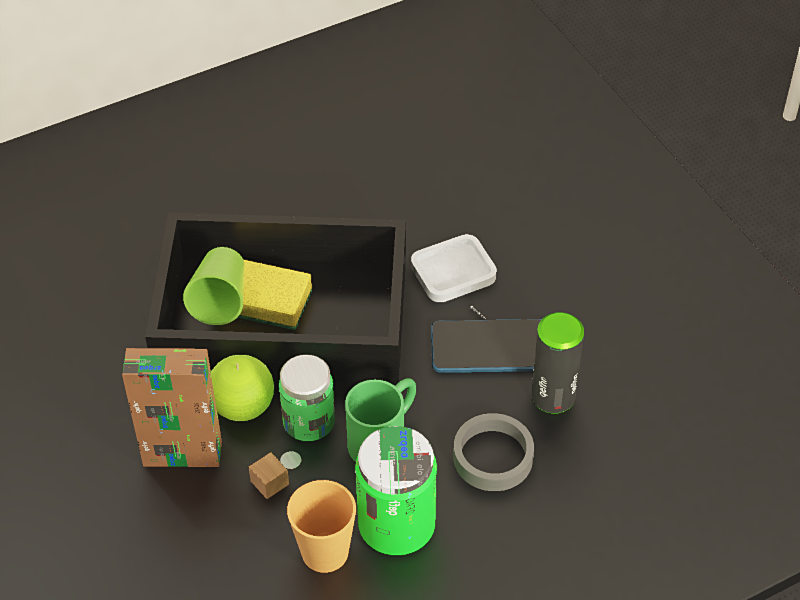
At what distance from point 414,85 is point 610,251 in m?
0.403

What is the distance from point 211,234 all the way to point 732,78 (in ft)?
6.048

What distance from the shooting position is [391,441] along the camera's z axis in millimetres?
1724

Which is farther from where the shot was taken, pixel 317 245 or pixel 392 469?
pixel 317 245

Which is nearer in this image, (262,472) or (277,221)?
(262,472)

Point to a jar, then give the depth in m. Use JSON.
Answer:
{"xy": [396, 490], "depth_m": 1.691}

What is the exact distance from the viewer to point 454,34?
234.8 centimetres

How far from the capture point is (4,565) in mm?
1787

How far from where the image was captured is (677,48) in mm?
3608

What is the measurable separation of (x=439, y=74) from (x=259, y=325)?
1.692 feet

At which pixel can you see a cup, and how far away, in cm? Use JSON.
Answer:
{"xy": [322, 518], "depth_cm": 179.0}

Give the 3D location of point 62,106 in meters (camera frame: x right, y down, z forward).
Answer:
(-0.467, -0.268, 2.219)

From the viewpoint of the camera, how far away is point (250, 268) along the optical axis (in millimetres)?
2016

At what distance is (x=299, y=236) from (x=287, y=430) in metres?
0.273

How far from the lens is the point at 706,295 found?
2.030 metres

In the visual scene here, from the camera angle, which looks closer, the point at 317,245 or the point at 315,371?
the point at 315,371

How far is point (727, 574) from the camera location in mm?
1775

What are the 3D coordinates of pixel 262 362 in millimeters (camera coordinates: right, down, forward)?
(-165, 75, 1925)

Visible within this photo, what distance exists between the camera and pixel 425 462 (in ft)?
5.598
